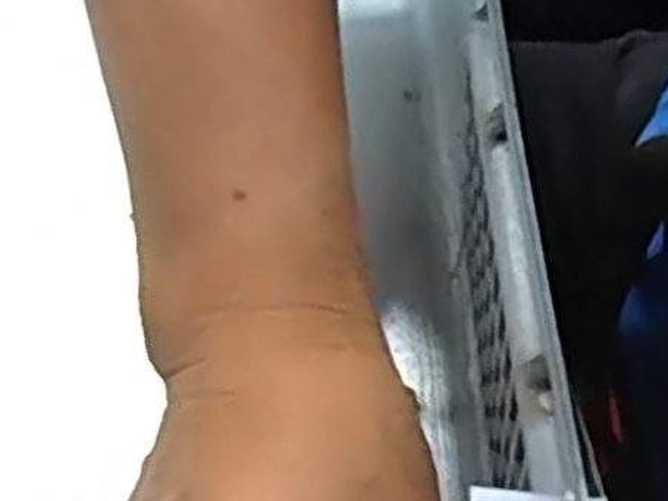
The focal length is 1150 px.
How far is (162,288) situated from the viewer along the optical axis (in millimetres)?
237

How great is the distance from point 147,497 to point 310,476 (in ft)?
0.121

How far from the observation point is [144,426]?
0.326 meters

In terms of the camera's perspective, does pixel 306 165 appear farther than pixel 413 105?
No

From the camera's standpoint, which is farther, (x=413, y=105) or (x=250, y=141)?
(x=413, y=105)

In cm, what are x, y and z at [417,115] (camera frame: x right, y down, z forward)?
(2.5, -4.0, 34.1)

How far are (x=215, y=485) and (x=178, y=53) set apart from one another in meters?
0.087

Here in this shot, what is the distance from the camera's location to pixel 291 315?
0.221 meters

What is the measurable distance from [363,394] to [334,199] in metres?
0.039

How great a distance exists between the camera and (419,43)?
1.156 ft

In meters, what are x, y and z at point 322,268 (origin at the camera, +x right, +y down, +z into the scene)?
(-0.002, 0.003, 0.224)

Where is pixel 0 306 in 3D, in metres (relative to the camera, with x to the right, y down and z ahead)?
(-0.101, 0.017, 0.352)

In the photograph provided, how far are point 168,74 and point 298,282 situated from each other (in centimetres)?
5.1

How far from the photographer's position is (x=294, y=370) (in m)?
0.217

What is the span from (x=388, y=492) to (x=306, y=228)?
0.177 feet

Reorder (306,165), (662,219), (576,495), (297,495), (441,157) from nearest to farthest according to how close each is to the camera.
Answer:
(576,495)
(297,495)
(306,165)
(441,157)
(662,219)

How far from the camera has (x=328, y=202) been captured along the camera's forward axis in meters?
0.228

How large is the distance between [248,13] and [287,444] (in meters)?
0.087

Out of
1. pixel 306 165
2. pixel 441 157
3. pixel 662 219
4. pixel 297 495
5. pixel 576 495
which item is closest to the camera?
pixel 576 495

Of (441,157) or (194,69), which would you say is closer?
(194,69)

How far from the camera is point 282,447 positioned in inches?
8.21

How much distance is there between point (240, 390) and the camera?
216mm

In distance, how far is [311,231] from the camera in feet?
0.740
